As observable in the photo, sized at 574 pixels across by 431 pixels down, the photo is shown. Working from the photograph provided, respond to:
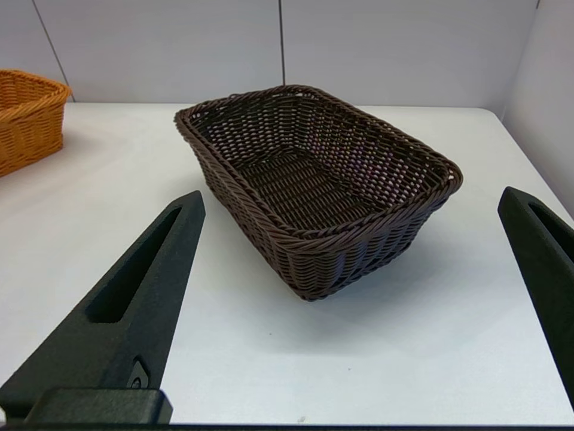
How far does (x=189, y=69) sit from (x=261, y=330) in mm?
520

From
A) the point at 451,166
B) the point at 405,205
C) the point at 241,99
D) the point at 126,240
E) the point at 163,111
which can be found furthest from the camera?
the point at 163,111

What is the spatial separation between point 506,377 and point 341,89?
1.746ft

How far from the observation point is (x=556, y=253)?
0.284 feet

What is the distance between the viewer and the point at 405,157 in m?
0.392

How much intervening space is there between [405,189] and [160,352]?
34.6 cm

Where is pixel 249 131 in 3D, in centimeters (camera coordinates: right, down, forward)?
(-4.9, -11.1, 51.6)

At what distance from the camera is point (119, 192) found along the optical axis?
49.6cm

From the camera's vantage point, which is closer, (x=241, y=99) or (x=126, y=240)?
(x=126, y=240)

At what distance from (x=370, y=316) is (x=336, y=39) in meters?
0.475

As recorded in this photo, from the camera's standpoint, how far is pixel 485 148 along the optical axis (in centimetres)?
54.7

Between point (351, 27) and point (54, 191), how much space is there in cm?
48.6

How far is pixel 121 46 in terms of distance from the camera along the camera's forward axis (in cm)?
66.7

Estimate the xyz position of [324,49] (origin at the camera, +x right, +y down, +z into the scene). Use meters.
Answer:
(0.063, -0.273, 0.633)

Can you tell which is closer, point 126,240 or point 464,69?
point 126,240

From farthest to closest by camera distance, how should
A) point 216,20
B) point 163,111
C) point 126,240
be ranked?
point 163,111 → point 216,20 → point 126,240

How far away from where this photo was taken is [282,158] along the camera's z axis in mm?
525

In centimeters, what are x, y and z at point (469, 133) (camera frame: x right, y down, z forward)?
(28.6, -12.8, 58.2)

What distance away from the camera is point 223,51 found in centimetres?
65.3

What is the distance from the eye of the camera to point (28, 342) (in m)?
0.327

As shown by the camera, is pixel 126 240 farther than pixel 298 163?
No

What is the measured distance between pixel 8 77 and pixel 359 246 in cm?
63.7

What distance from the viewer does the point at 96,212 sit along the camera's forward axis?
0.463 m
